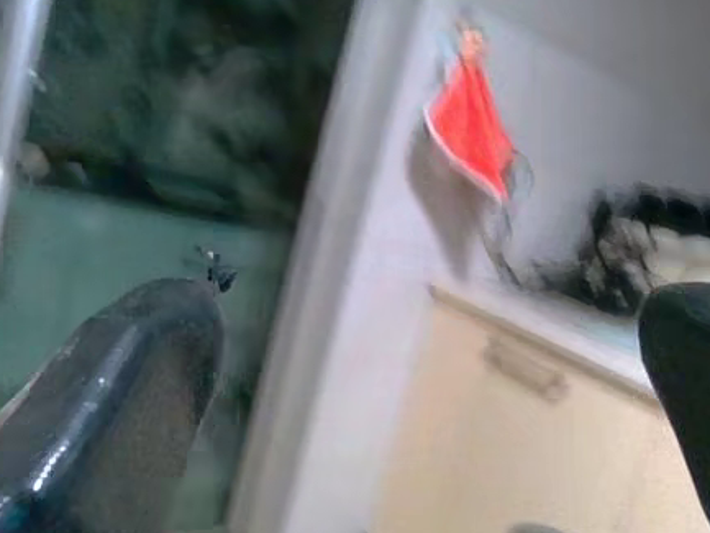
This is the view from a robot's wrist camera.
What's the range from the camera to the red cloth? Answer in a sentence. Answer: The depth is 1.161 metres.
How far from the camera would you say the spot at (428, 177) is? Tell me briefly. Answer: 1.203 metres from the camera.
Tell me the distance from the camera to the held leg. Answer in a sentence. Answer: I don't see the held leg anywhere in the frame.
